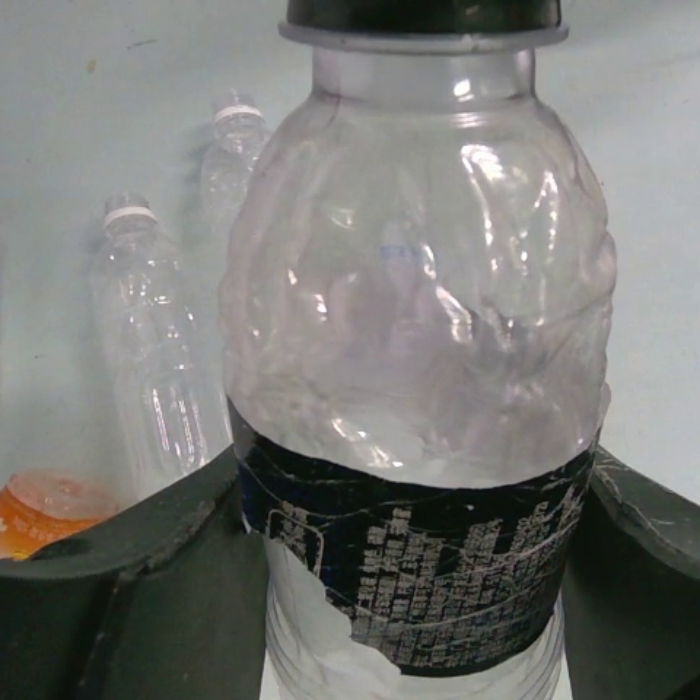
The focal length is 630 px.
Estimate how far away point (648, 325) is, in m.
0.343
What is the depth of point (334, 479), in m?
0.074
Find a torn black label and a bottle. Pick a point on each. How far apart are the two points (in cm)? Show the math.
Torn black label: pixel (435, 560), depth ≈ 8.0 cm
Bottle: pixel (168, 394), depth ≈ 41.2 cm
Difference across the image ≈ 17.5 cm
Depth difference = 41.2 − 8.0 = 33.2 cm
Distance = √(difference across the image² + depth difference²) = √(17.5² + 33.2²) = 37.5 cm
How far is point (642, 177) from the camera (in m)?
0.355
